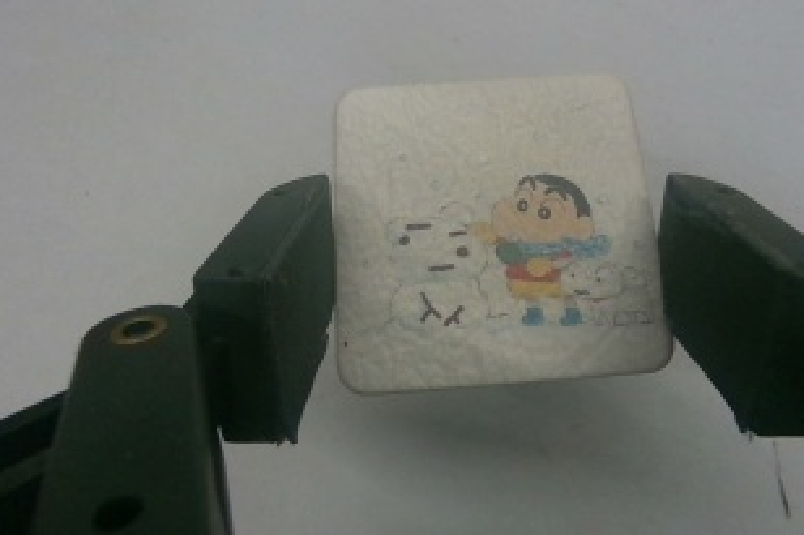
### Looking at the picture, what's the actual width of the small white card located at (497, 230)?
roughly 5.0 cm

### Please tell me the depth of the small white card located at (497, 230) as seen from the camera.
roughly 8.9 cm

